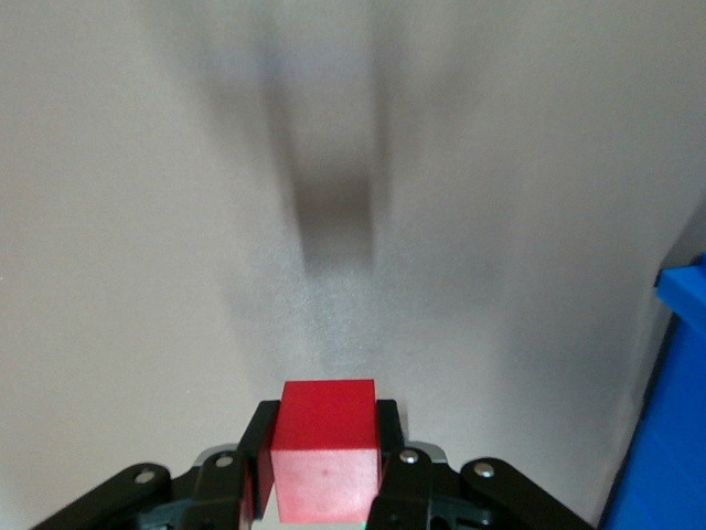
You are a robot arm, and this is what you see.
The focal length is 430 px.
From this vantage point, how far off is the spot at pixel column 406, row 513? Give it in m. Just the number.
0.087

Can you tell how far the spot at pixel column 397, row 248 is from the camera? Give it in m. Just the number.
0.217

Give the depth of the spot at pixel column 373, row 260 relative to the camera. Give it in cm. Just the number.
22.0

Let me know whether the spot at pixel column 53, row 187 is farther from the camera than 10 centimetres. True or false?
true

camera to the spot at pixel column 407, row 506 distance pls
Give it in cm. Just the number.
8.9

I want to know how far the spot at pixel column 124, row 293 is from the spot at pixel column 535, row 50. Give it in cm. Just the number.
22.7

